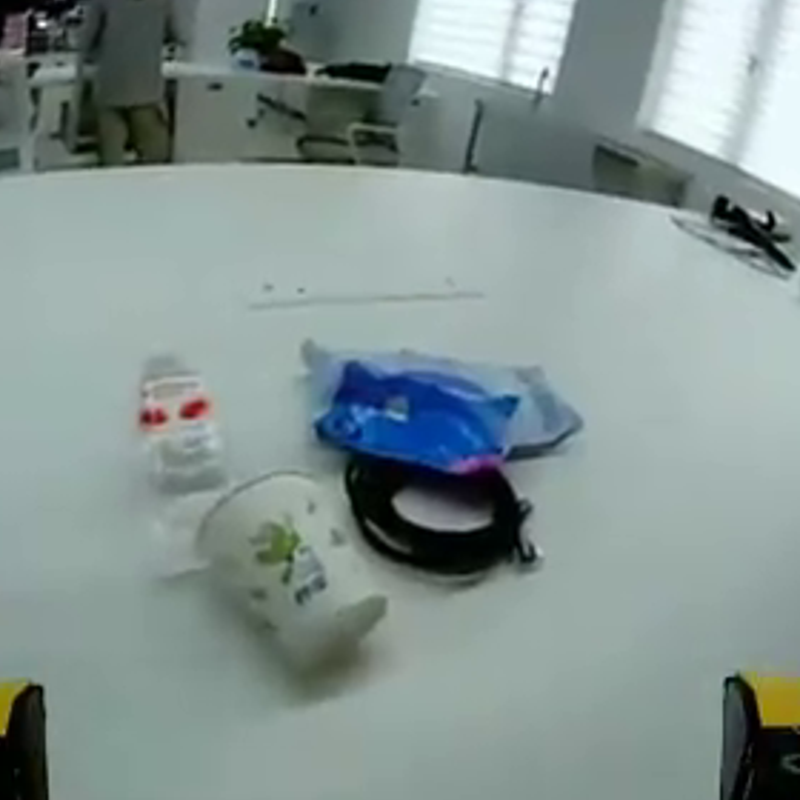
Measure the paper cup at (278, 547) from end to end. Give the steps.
True size: about 9.4 cm
Edges: (243, 484), (337, 654)
Apparent size = sqrt((337 - 243)^2 + (654 - 484)^2) = 194 px
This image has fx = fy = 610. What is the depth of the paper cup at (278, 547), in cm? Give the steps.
Depth = focal length * true size / apparent size = 610 * 9.4 / 194 = 29.6 cm
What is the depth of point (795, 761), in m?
0.060
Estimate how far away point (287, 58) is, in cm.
321.5
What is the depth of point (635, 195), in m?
2.286
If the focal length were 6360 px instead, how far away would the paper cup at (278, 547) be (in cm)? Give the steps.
Depth = focal length * true size / apparent size = 6360 * 9.4 / 194 = 308.2 cm
